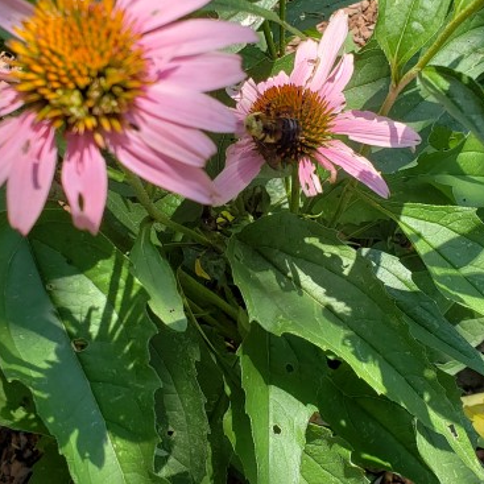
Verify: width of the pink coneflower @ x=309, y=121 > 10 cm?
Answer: No.
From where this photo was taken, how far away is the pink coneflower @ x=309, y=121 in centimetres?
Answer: 39.7 cm.
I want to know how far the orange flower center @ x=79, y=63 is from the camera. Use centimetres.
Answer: 31.5 cm.
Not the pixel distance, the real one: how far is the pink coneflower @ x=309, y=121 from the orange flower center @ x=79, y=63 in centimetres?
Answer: 10.5 cm.
